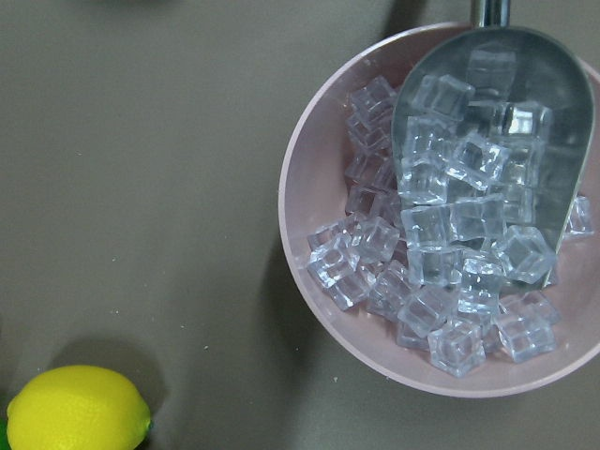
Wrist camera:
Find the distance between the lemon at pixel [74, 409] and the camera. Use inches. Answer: The lemon at pixel [74, 409] sits about 10.5 inches away.
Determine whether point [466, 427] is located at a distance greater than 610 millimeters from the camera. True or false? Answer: false
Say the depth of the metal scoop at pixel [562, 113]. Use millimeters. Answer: I'd say 227 millimeters.
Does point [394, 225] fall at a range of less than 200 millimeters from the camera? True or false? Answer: false
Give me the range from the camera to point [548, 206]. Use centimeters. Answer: Its depth is about 23.6 centimeters.
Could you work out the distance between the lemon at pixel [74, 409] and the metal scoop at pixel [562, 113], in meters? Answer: Looks like 0.328 meters.
